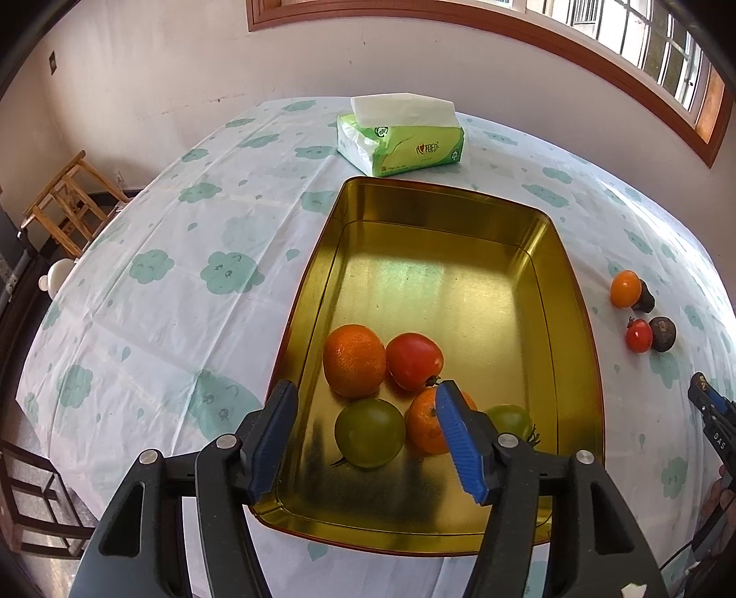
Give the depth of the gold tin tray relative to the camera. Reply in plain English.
The picture puts the gold tin tray at a depth of 160 millimetres.
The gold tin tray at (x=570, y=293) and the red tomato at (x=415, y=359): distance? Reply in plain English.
The actual distance between the gold tin tray and the red tomato at (x=415, y=359) is close to 122 millimetres.
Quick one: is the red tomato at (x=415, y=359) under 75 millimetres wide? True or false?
true
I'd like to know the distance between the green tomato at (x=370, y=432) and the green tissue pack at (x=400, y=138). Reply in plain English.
In the real scene, the green tomato at (x=370, y=432) and the green tissue pack are separated by 278 millimetres, point to point.
